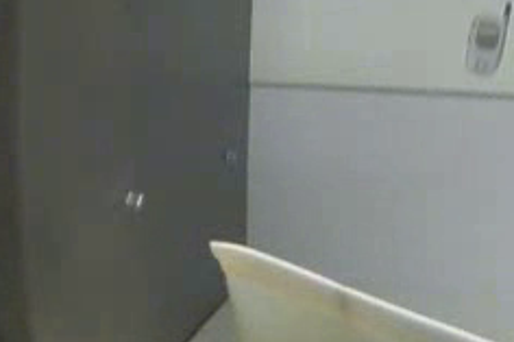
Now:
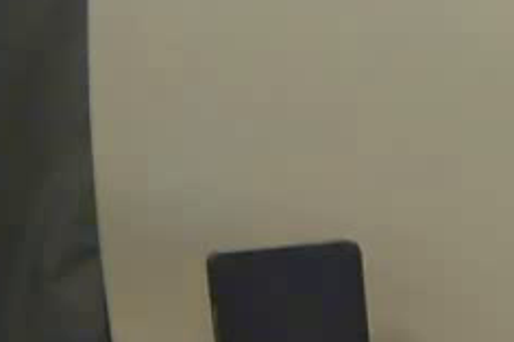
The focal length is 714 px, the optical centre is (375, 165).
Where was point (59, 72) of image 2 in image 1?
out of view
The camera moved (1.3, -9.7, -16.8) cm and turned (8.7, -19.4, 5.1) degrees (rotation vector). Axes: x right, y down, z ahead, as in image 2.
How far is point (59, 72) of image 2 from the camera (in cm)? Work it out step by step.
In image 1: out of view, so can't triangulate
Estimated depth ~ 103.4 cm
